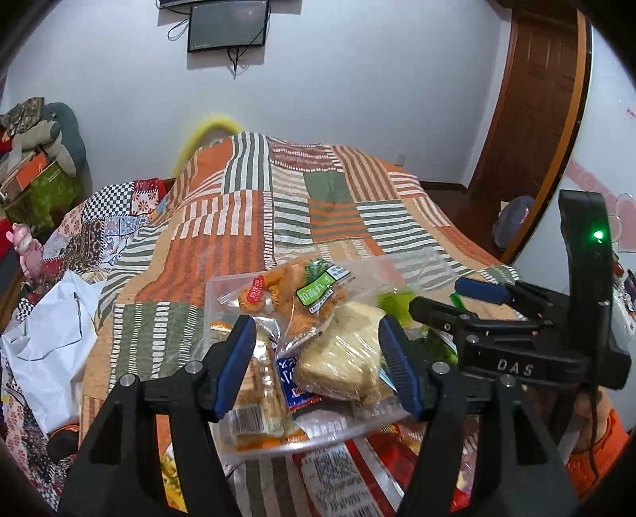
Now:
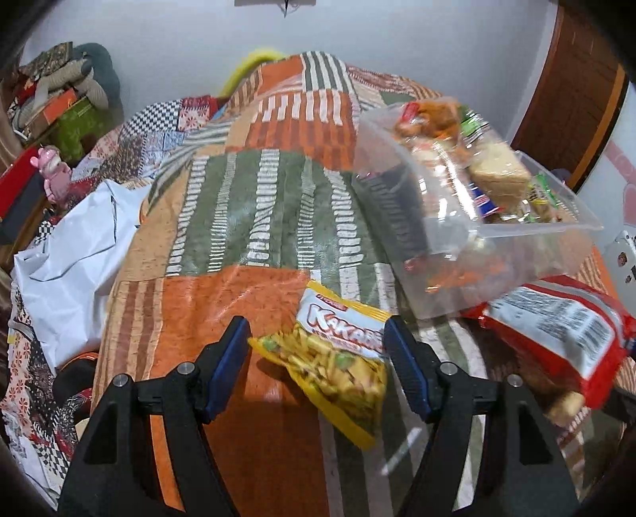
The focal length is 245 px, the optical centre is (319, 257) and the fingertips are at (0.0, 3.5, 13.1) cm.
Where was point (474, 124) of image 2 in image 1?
[324, 282]
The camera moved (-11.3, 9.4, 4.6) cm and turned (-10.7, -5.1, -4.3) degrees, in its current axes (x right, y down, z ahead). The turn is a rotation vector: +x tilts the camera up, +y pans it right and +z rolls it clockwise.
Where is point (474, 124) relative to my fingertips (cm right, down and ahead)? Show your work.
Match in image 1: (324, 282)
Lens distortion: too large to triangulate
Estimated depth ≈ 14.7 cm
Right of the camera ≈ 12.7 cm
Down from the camera ≈ -10.7 cm
Offset = (right, down, depth) - fingertips = (12.7, -10.7, 14.7) - (0.0, 3.5, 13.1) = (12.7, -14.2, 1.6) cm
If I closed now, would that point be between the fingertips? no
